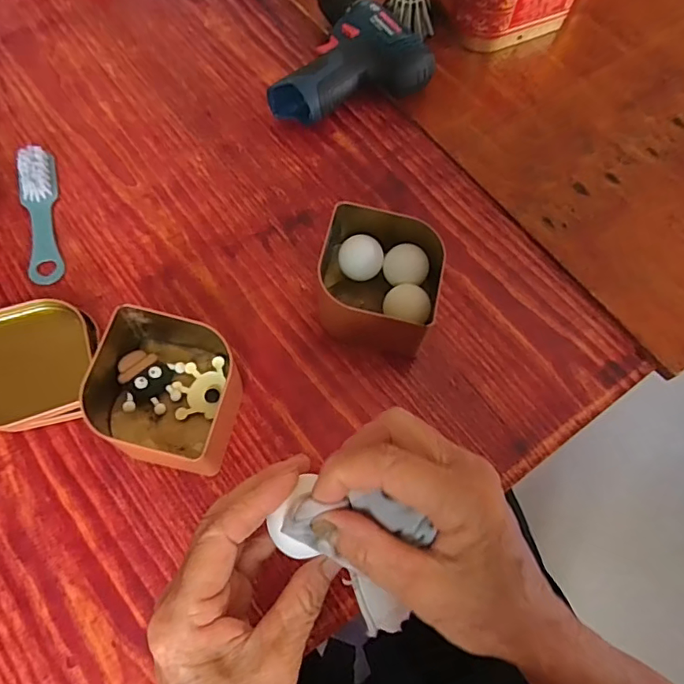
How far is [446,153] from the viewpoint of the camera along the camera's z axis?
1.738ft

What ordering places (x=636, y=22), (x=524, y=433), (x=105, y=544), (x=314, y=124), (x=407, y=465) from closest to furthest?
(x=407, y=465), (x=105, y=544), (x=524, y=433), (x=314, y=124), (x=636, y=22)

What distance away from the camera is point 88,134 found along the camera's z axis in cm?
52.1

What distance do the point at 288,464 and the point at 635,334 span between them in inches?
13.98

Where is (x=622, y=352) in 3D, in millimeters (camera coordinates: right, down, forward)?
(244, 9, 450)

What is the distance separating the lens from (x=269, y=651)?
8.56 inches

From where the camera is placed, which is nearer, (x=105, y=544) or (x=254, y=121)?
(x=105, y=544)

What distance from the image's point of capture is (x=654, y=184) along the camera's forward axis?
1.666ft

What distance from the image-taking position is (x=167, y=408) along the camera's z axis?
40.7 cm

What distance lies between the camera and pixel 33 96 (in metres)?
0.540

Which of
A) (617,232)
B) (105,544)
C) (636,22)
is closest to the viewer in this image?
(105,544)

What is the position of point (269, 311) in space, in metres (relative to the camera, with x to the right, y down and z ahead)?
(-0.063, -0.026, 0.449)

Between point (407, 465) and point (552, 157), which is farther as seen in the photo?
point (552, 157)

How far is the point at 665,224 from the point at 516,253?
5.82 inches

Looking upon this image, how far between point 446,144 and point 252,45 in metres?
0.252

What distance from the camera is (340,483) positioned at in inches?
8.55

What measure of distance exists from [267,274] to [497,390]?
0.224 meters

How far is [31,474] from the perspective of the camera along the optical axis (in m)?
0.385

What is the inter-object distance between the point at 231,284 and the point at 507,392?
25.6 cm

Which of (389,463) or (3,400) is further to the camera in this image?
(3,400)

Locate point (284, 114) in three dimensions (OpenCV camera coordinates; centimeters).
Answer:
(-5.9, -23.5, 53.3)

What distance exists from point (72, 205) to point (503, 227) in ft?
1.345

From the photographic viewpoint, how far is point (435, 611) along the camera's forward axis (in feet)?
0.681
